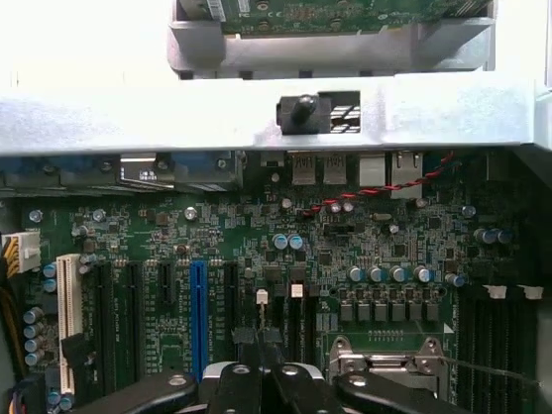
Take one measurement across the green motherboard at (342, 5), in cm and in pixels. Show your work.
Actual size ≈ 14.7 cm
Edge pixels: (204, 5), (486, 5)
Apparent size = 486 - 204 = 282 px
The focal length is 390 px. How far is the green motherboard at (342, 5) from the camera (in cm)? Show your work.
Depth = focal length * actual size / apparent size = 390 * 14.7 / 282 = 20.3 cm
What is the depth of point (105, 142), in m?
0.10
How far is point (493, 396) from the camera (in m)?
0.24
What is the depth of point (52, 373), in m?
0.25
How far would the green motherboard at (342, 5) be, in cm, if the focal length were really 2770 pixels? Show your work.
Depth = focal length * actual size / apparent size = 2770 * 14.7 / 282 = 144.4 cm
